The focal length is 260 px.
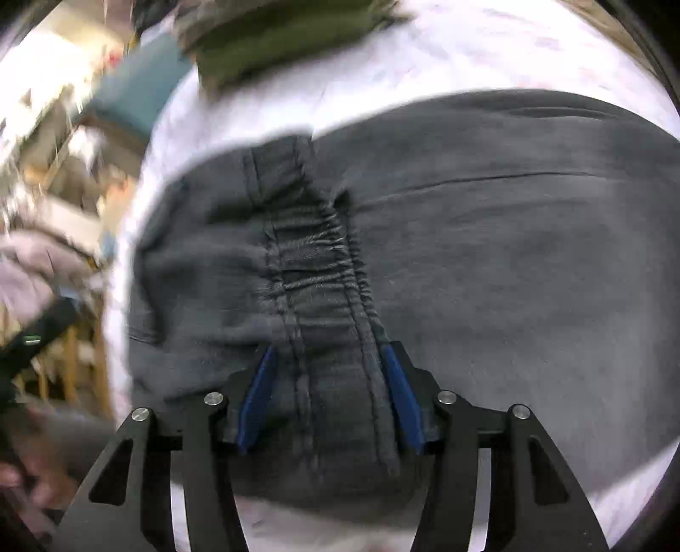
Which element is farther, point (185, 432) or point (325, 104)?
point (325, 104)

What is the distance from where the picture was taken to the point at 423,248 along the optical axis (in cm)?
14.2

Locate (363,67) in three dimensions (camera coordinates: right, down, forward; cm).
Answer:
(4.0, -26.0, 23.5)

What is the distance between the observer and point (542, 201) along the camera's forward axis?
0.400 feet

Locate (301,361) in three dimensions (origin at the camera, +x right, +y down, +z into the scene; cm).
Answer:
(-1.5, 4.3, 13.6)

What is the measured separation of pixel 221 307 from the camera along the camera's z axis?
0.156 meters

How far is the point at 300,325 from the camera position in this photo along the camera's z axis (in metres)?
0.143

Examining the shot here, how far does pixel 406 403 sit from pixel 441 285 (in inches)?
2.98

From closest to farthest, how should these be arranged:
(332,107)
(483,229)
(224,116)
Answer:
1. (483,229)
2. (332,107)
3. (224,116)

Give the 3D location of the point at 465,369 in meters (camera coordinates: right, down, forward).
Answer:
(0.070, 0.045, 0.117)

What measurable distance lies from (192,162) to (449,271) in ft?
1.193

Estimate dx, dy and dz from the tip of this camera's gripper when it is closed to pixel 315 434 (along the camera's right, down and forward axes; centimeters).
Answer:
(-0.9, 4.3, -0.8)

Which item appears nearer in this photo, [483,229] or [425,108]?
[483,229]

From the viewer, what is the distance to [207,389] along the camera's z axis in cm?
14.4

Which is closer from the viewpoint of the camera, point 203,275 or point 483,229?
point 483,229

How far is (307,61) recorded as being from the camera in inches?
11.20

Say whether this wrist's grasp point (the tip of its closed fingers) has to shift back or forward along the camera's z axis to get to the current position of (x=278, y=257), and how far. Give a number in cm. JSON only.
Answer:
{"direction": "forward", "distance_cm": 2.5}

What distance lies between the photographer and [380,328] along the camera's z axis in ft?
0.442

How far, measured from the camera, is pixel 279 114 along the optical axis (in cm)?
26.8

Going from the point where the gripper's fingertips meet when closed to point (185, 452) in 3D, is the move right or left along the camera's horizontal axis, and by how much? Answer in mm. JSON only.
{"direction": "left", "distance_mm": 39}

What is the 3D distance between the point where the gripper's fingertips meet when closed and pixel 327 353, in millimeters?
6

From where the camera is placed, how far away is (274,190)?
0.157 meters

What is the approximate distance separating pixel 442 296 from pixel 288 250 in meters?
0.092

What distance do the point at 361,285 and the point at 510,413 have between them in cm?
10.1

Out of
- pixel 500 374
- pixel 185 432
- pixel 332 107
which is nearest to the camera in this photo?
pixel 185 432

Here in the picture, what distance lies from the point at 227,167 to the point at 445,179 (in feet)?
0.493

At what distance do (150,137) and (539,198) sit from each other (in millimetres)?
626
